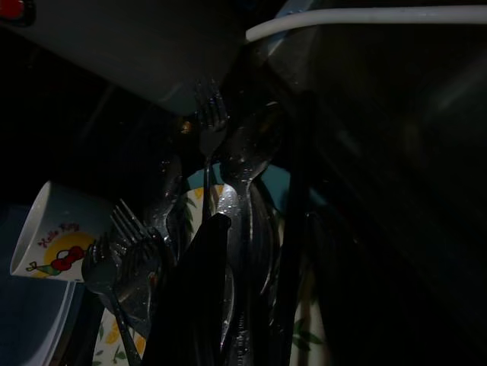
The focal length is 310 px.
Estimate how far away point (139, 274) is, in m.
0.183
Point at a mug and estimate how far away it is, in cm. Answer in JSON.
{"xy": [66, 219], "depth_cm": 26.1}
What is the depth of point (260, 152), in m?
0.163
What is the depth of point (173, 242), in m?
0.183
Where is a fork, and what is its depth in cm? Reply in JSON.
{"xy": [211, 114], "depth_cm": 20.3}
